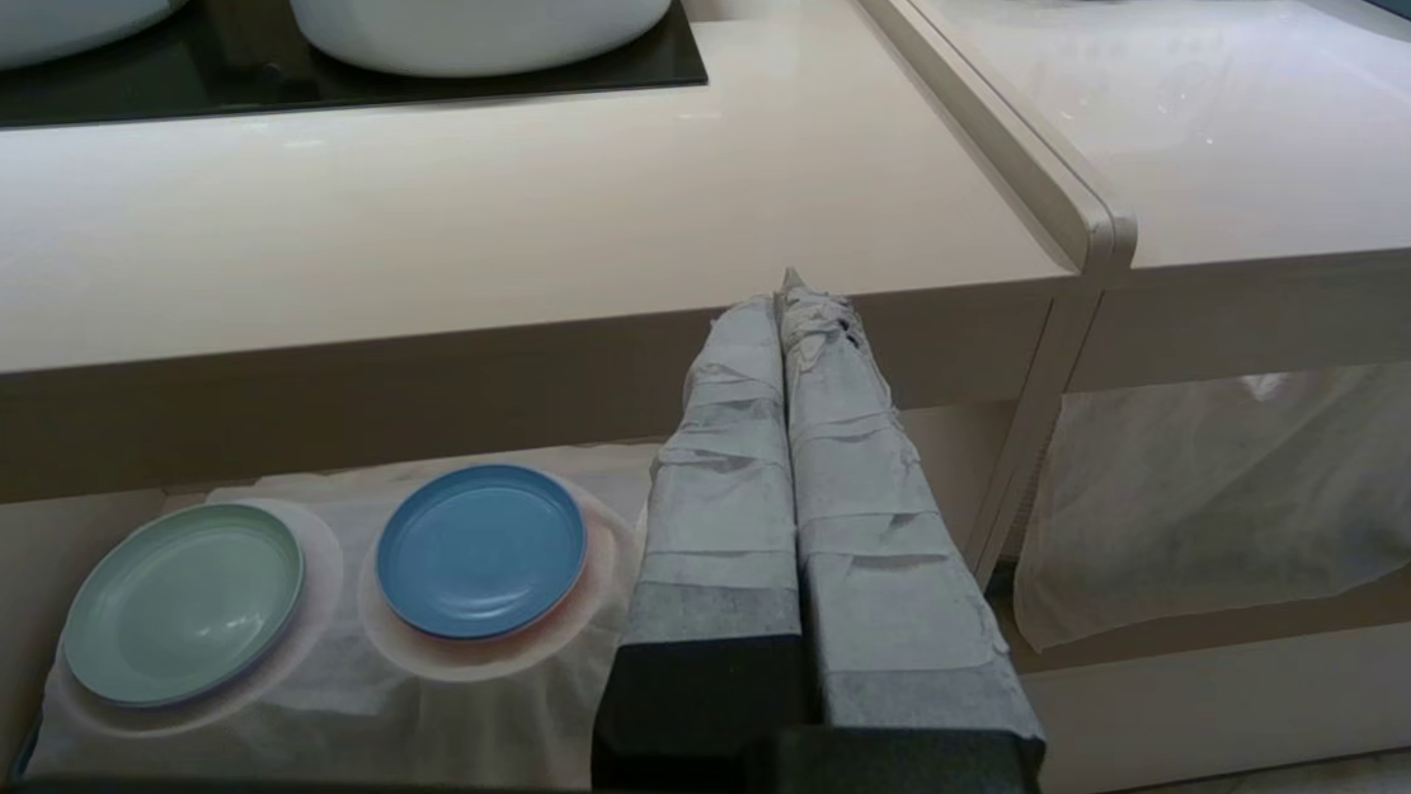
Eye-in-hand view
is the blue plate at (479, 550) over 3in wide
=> Yes
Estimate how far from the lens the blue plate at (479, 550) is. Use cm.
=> Approximately 77.6cm
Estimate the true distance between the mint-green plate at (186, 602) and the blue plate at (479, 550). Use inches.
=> Approximately 10.4in
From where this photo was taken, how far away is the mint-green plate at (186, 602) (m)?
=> Approximately 0.739m
